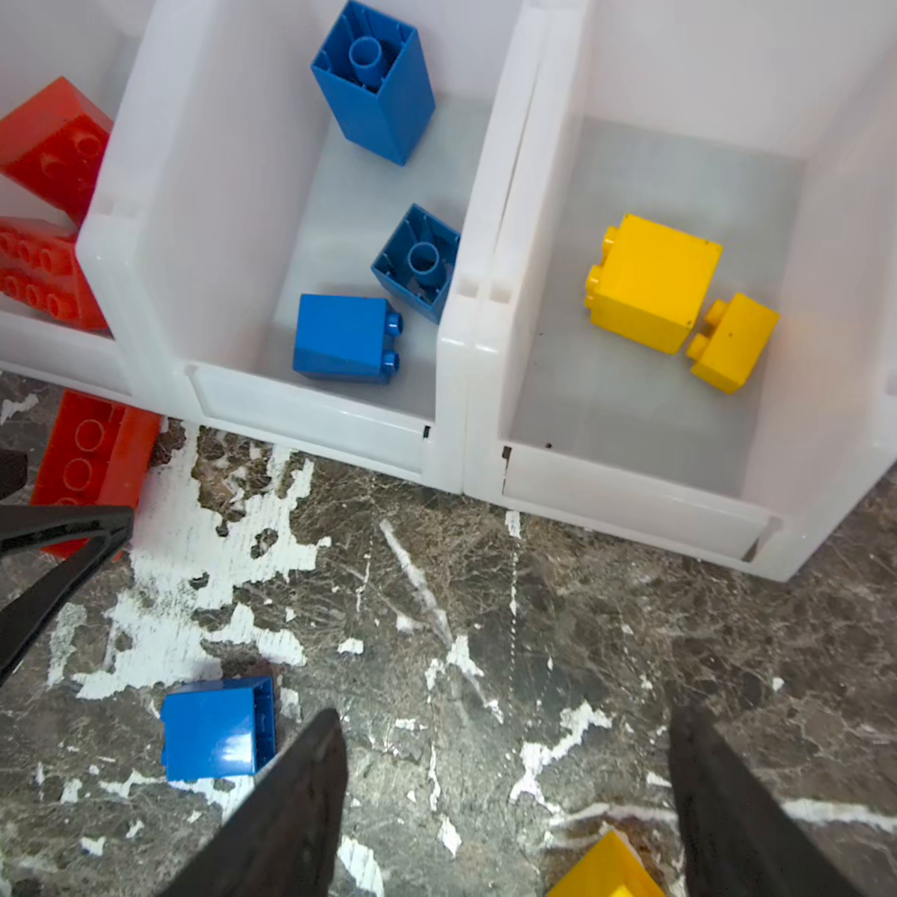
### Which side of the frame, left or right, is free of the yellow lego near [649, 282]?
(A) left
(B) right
(A)

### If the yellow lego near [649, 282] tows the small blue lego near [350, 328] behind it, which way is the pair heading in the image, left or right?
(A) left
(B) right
(B)

